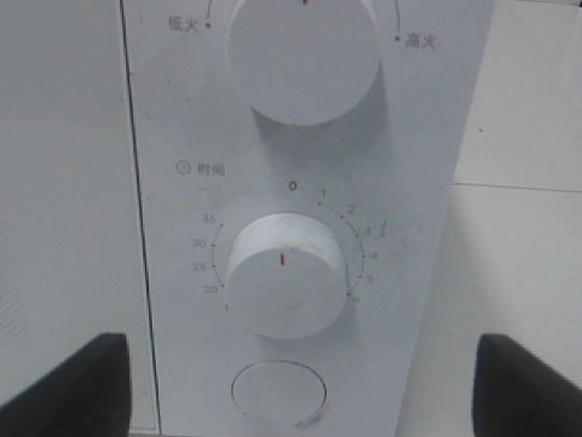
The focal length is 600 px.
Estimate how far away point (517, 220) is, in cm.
43.5
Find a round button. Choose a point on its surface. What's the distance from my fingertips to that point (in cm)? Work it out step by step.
Where the fingertips would meet: pixel (304, 374), depth ~ 12.0 cm
Round button: pixel (278, 392), depth ~ 22.9 cm
Forward = object depth - fingertip depth = 22.9 - 12.0 = 10.9 cm
Right of the fingertips ~ -1.0 cm
Down from the fingertips ~ 3.5 cm
Straight-line distance = sqrt(forward**2 + right**2 + down**2) = sqrt(10.9**2 + (-1.0)**2 + 3.5**2) = 11.5 cm
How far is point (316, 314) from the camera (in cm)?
18.6
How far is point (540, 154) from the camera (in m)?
0.526
